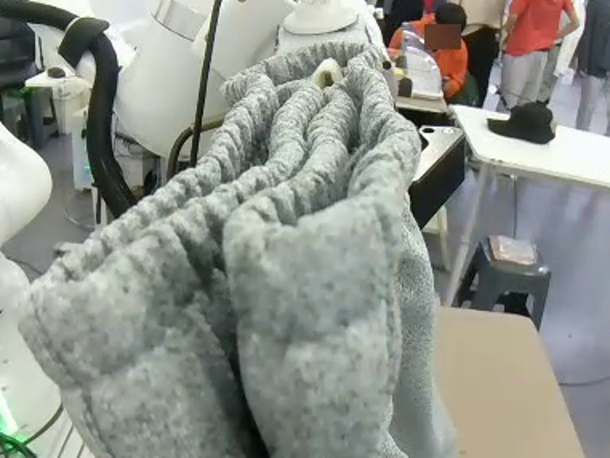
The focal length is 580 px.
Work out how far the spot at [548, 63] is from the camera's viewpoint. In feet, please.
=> 12.2
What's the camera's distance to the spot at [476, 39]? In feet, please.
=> 12.5
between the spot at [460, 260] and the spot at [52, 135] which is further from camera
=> spot at [52, 135]
